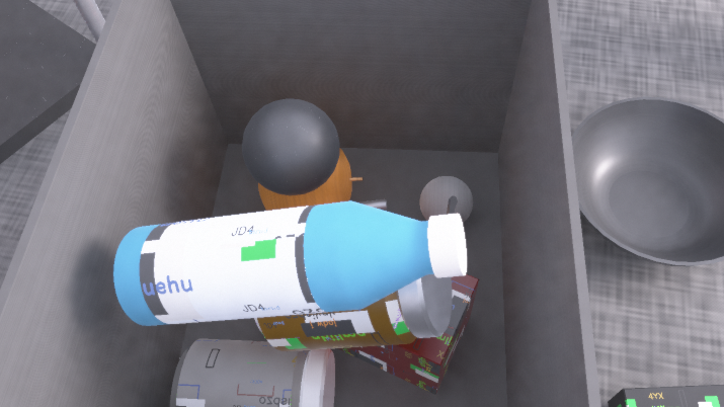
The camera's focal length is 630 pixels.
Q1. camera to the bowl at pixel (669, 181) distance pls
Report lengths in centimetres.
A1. 54.6

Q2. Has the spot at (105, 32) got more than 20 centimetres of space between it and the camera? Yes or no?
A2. Yes

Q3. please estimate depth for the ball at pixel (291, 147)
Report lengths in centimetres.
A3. 40.7

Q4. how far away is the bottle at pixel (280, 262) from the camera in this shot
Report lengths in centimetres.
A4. 29.7

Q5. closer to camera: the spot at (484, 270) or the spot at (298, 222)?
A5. spot at (298, 222)

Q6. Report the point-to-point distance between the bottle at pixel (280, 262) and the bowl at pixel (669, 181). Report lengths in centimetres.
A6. 40.1

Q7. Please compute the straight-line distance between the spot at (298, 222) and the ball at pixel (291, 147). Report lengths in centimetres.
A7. 11.4

